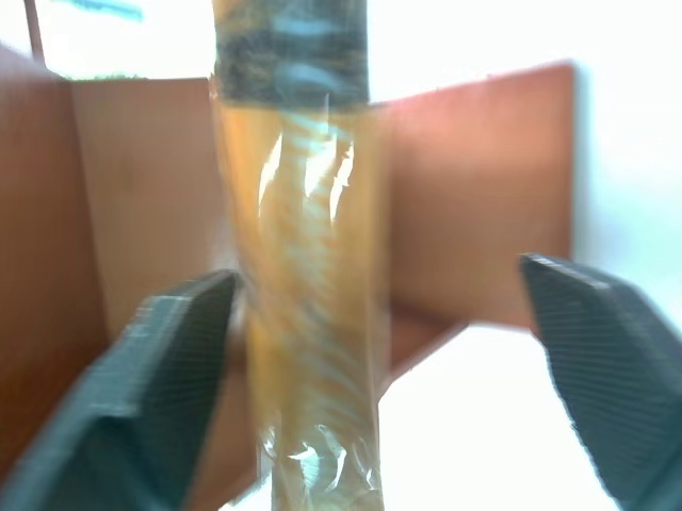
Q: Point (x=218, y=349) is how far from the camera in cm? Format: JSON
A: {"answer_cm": 8.5}
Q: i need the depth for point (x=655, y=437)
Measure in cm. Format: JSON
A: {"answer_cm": 6.4}
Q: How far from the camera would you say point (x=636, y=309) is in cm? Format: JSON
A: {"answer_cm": 6.9}
